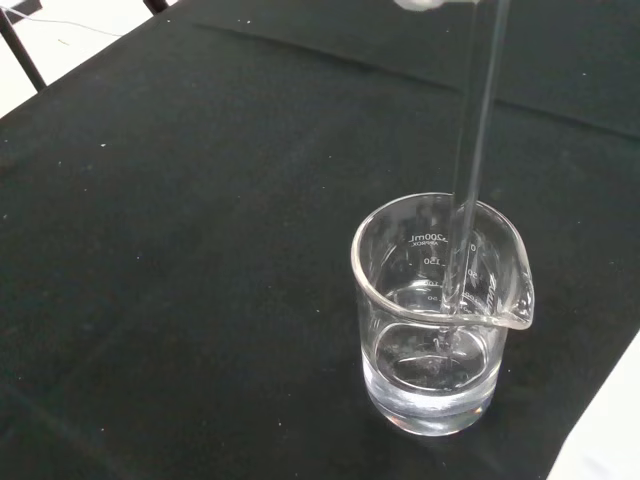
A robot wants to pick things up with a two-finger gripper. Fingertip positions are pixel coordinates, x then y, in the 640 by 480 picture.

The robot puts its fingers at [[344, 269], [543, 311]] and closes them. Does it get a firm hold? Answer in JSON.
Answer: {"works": true}

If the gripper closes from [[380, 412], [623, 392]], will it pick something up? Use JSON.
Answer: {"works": false, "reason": "slips"}

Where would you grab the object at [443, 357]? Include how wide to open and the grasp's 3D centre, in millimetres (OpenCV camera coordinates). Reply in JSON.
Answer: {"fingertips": [[330, 285], [545, 305]], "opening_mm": 90, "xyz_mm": [48, 23, 262]}

